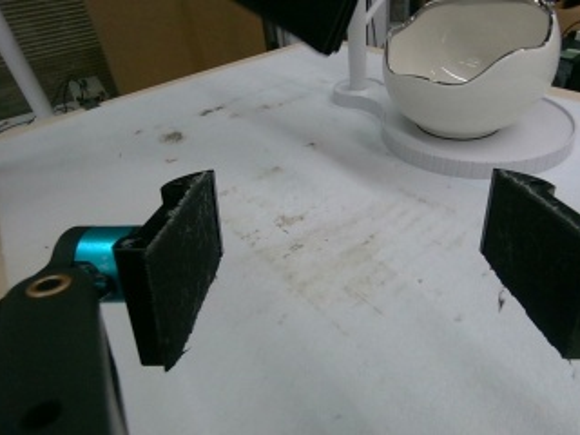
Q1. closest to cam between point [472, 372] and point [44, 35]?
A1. point [472, 372]

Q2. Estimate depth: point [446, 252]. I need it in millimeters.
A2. 236 mm

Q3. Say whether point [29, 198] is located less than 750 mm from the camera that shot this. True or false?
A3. true

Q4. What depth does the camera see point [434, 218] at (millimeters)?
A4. 264 mm

